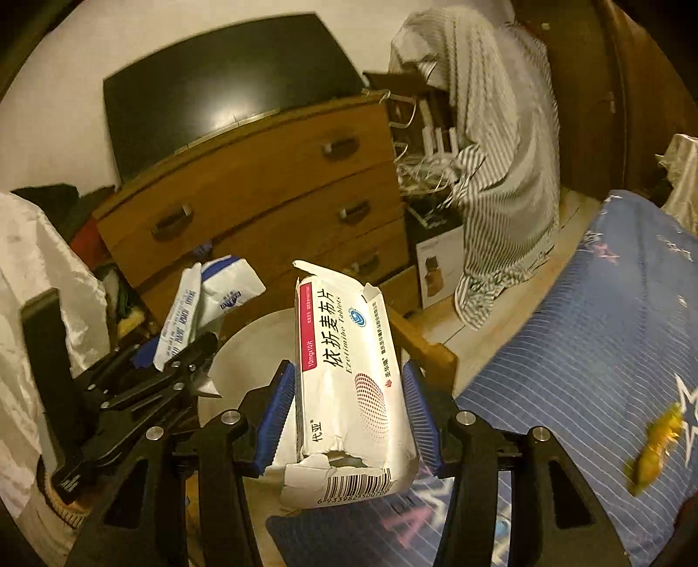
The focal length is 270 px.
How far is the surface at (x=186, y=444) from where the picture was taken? Around 0.06m.
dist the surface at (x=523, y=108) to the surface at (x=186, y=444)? Estimated: 1.47m.
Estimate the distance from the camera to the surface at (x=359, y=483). It's 0.09m away.
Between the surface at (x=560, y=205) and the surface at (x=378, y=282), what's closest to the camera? The closer one is the surface at (x=378, y=282).
